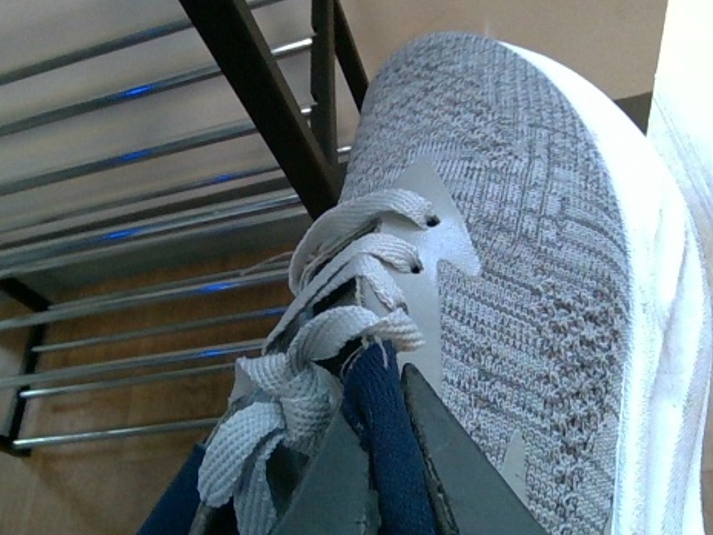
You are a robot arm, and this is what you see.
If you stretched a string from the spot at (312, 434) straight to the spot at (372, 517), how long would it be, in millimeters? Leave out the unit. 25
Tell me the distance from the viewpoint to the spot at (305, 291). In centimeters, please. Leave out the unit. 11.4
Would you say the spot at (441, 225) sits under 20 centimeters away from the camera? Yes
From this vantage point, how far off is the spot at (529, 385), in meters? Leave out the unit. 0.109
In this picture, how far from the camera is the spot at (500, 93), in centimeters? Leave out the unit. 15.6
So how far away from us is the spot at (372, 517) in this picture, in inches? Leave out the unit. 2.6
